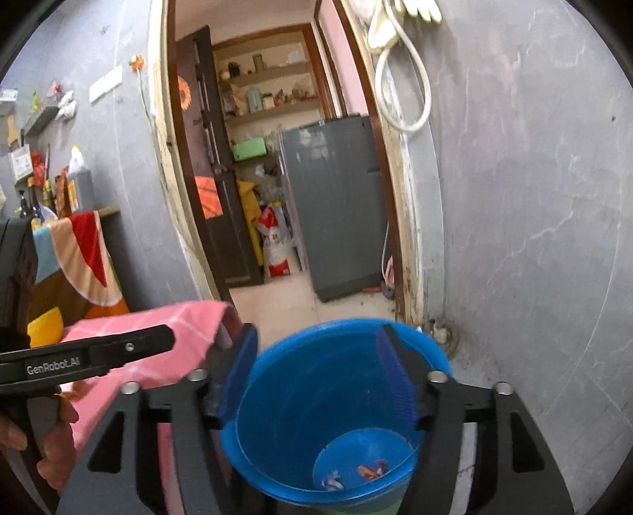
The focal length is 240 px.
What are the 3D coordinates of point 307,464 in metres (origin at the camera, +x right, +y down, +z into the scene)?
(-0.012, 0.363, 0.332)

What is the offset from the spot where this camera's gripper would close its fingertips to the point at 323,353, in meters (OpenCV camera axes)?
(0.014, 0.103, 0.231)

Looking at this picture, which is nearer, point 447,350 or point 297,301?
point 447,350

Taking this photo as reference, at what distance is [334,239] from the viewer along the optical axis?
1113 millimetres

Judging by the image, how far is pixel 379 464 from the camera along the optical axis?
1.046 feet

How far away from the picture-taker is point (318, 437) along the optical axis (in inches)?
15.08

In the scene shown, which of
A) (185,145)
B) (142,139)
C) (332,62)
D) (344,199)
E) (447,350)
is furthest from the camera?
(332,62)

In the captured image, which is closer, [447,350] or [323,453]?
[323,453]

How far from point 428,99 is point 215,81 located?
4.562 feet

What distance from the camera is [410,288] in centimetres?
82.6

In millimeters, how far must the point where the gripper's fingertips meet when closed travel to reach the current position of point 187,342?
204

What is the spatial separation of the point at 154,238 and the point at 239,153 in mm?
1153

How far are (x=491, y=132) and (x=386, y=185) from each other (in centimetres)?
44.2

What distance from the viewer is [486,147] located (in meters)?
0.409

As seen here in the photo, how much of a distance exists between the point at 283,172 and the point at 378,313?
2.570ft

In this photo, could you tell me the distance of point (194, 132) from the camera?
124.1 cm

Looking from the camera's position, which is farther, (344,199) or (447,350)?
(344,199)

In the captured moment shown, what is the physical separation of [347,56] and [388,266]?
1.280 meters

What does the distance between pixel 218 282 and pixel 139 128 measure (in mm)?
618

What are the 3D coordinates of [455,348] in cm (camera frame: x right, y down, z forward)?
(52.5, 31.4, 75.6)

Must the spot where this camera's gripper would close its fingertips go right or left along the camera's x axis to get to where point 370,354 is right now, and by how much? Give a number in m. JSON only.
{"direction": "right", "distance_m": 0.084}

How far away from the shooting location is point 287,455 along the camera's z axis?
29.4 cm

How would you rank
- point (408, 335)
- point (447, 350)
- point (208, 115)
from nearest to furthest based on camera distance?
point (408, 335) < point (447, 350) < point (208, 115)

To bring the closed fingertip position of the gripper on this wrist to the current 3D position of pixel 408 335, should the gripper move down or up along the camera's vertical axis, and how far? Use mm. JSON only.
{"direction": "down", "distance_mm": 54}

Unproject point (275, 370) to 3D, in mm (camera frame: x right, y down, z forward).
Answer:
(-56, 157, 332)

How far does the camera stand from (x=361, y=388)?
1.231 feet

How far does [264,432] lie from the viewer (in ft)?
0.902
